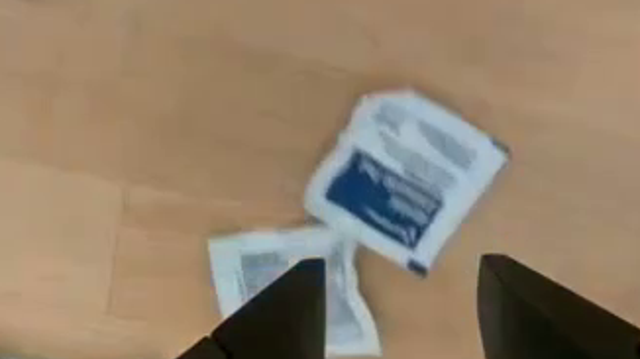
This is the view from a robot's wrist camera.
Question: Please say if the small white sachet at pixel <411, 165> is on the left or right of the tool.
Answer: Right

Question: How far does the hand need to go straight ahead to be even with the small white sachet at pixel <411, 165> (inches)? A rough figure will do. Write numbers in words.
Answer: Three inches

